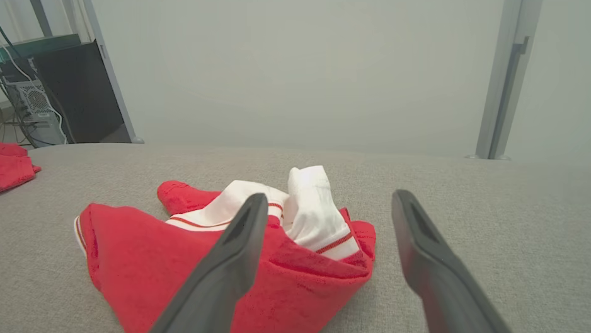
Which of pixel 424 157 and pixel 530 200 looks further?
pixel 424 157

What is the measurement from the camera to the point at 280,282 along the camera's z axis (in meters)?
0.168

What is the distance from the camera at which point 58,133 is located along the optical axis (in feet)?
4.306

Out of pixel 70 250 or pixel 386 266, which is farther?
pixel 70 250

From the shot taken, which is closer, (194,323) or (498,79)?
(194,323)

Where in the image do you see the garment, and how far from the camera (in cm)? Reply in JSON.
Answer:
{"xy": [174, 262], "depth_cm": 19.0}

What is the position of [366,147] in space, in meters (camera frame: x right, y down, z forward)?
(0.183, -0.048, 0.790)

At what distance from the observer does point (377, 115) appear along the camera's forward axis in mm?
743

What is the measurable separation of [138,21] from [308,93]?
462 mm

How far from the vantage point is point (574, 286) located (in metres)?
0.217

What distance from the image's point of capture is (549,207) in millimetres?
307

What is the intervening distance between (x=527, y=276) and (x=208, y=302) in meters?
0.267

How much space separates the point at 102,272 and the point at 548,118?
822 mm

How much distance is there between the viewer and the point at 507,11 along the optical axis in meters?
0.572

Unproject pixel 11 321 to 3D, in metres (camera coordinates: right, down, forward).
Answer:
(-0.216, 0.119, 0.245)

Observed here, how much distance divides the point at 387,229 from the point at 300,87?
1.802 feet

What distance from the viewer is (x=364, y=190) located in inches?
13.97

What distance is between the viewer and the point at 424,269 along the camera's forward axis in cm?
7.5

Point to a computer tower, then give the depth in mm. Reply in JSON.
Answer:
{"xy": [74, 91], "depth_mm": 1369}
